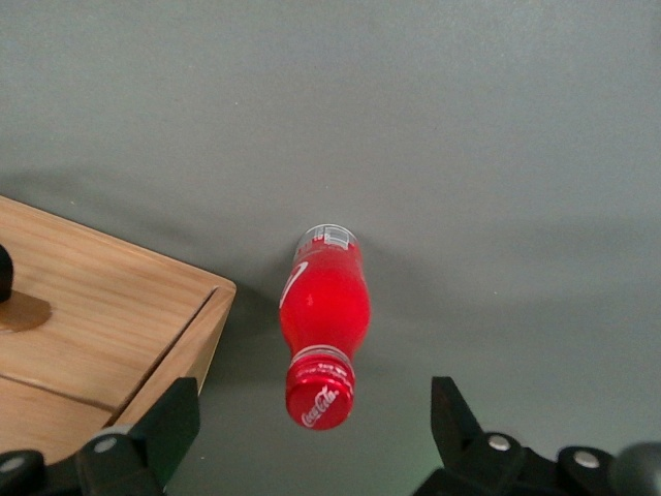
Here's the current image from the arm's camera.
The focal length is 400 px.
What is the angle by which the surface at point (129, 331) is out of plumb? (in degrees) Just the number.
1
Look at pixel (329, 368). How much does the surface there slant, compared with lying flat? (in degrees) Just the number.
80
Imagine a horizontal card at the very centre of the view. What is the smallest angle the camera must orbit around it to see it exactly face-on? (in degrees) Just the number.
18
